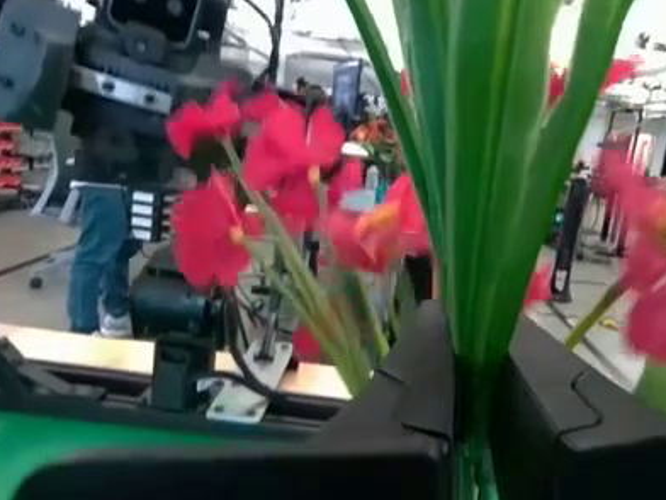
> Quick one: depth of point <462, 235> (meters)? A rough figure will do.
0.08 m
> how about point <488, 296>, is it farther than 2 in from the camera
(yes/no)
yes
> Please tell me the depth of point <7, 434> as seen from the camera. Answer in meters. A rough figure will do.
0.52 m
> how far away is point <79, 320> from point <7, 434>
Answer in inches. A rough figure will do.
88 in
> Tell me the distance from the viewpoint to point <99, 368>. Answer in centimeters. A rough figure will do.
62 cm
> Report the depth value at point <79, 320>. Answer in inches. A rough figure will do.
102 in
